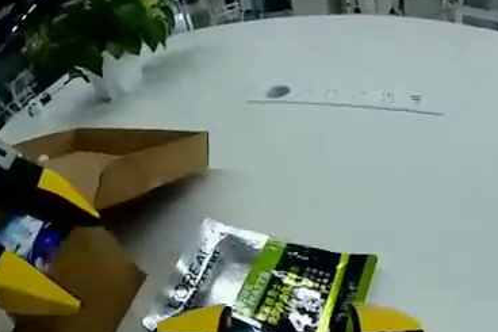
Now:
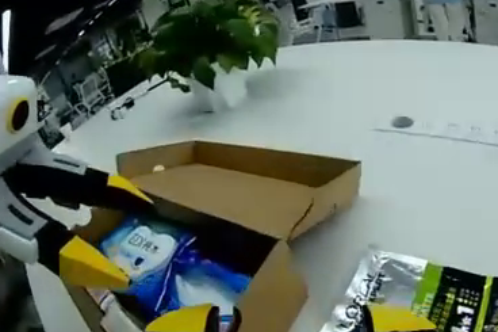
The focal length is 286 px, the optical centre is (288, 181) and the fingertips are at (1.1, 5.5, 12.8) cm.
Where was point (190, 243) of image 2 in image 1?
[48, 225]
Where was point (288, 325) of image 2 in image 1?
[126, 306]
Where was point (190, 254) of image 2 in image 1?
[46, 235]
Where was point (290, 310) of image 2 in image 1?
[125, 291]
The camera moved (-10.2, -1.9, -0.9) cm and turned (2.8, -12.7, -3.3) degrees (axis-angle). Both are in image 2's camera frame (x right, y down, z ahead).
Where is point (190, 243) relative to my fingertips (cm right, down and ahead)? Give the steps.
In image 1: (48, 225)
Lens distortion: too large to triangulate
Estimated depth ~ 27.9 cm
Right of the camera ~ -10.2 cm
Down from the camera ~ 6.4 cm
Offset = (right, down, depth) - fingertips = (-10.2, 6.4, 27.9) - (1.1, 5.5, 12.8) = (-11.3, 0.9, 15.1) cm
Between the fingers? no
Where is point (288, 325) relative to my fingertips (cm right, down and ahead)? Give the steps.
In image 1: (126, 306)
Lens distortion: too large to triangulate
Estimated depth ~ 23.3 cm
Right of the camera ~ 0.1 cm
Down from the camera ~ 12.9 cm
Offset = (right, down, depth) - fingertips = (0.1, 12.9, 23.3) - (1.1, 5.5, 12.8) = (-1.0, 7.4, 10.5) cm
Between the fingers? no
